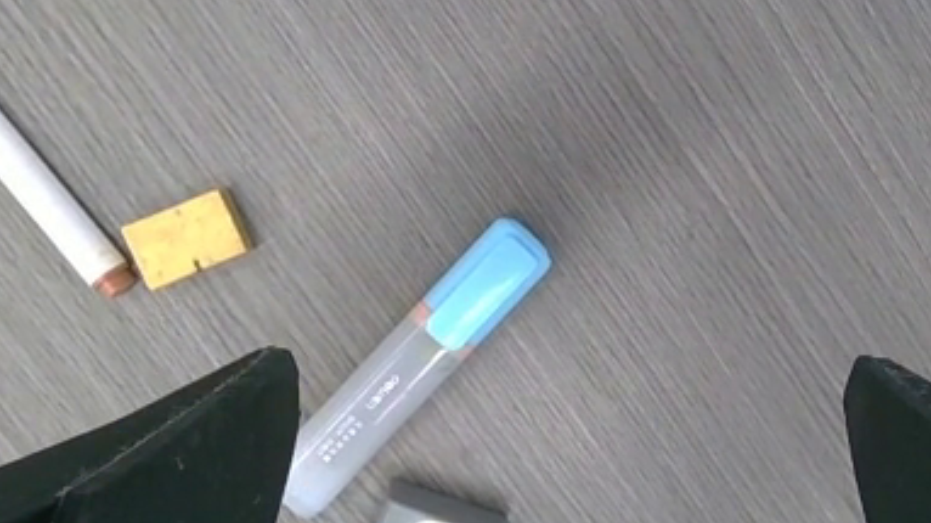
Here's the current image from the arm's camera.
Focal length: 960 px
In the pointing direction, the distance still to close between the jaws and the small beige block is 11 centimeters.
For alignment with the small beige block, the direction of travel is left.
